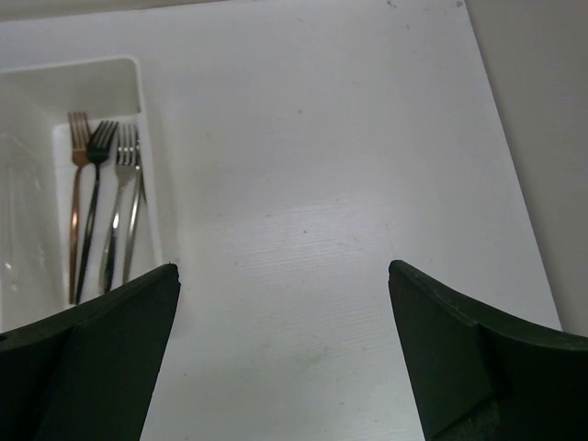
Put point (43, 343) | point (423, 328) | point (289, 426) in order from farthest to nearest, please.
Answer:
1. point (289, 426)
2. point (423, 328)
3. point (43, 343)

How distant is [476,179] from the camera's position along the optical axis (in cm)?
45.7

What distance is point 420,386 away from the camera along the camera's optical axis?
113 millimetres

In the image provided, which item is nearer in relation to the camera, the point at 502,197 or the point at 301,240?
the point at 301,240

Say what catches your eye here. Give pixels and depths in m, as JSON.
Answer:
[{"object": "container", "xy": [147, 138], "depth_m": 0.342}, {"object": "forks", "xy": [93, 205], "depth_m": 0.409}]

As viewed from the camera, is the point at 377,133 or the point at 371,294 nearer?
the point at 371,294

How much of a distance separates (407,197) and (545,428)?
40.2 cm

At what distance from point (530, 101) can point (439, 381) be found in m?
0.46

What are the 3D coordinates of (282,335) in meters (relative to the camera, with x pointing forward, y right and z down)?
(0.401, -0.015, 0.124)

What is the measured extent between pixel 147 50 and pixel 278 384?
0.43 m

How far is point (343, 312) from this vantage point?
41.1 centimetres

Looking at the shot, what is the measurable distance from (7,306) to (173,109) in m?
0.27

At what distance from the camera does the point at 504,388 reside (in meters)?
0.07

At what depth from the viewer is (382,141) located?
18.03 inches

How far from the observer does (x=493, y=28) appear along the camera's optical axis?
18.57 inches

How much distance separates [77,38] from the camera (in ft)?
1.50

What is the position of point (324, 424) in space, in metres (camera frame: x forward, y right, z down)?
(0.386, 0.031, 0.216)

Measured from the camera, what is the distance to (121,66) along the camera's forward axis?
36.5cm
